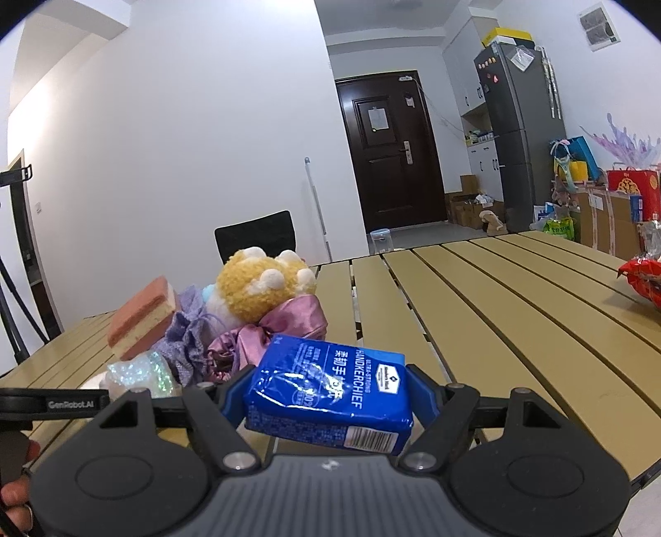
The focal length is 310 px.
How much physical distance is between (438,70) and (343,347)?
461.1 centimetres

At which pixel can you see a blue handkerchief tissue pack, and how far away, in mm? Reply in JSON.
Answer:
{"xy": [330, 393], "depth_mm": 118}

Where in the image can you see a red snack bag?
(645, 280)

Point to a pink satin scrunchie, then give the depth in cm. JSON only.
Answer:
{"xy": [289, 320], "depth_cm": 23.7}

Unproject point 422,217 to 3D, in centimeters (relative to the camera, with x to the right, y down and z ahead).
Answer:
(120.5, -108.3, 388.5)

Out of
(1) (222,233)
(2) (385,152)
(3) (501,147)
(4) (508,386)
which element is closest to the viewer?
(4) (508,386)

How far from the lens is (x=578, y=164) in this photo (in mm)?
1563

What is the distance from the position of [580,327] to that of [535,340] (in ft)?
0.171

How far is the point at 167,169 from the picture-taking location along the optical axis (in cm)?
163.7

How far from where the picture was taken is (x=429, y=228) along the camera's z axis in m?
3.637

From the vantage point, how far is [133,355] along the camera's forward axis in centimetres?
21.6

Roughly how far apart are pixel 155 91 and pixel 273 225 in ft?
4.650

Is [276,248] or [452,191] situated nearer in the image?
[276,248]

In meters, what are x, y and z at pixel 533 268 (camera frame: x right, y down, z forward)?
(0.272, -0.042, 0.351)

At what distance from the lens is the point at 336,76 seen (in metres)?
3.325

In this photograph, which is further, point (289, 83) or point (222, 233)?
point (289, 83)

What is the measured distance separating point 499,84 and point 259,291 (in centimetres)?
286.2

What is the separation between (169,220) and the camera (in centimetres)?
175.0

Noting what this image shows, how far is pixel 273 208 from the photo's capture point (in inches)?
67.74

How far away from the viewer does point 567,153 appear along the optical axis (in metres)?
1.591
